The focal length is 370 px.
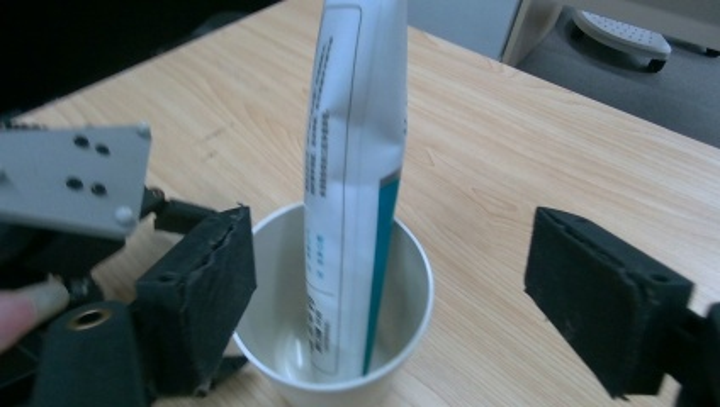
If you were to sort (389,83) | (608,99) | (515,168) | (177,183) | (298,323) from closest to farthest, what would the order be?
(389,83) < (298,323) < (177,183) < (515,168) < (608,99)

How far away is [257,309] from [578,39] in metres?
1.943

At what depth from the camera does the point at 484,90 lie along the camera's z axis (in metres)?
0.379

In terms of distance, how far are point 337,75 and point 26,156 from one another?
0.107m

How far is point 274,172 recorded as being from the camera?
0.982 feet

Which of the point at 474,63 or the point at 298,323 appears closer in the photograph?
the point at 298,323

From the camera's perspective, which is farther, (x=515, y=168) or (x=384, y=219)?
(x=515, y=168)

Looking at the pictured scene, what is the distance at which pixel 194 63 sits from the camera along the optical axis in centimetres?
39.7

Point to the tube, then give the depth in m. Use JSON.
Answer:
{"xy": [355, 170], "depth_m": 0.130}

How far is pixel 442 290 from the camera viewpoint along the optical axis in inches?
9.40

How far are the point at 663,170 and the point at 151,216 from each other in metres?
0.415

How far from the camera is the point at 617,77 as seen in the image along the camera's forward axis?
1453 millimetres

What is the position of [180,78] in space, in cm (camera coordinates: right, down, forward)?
(-18.4, -12.8, 37.8)

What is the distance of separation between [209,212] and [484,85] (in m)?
0.300

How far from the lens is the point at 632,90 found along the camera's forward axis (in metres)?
1.396

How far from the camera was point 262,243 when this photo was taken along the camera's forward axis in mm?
154

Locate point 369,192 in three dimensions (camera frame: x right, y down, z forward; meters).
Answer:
(0.004, -0.004, 0.134)

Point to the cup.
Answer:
(374, 373)

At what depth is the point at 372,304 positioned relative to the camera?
0.515 ft
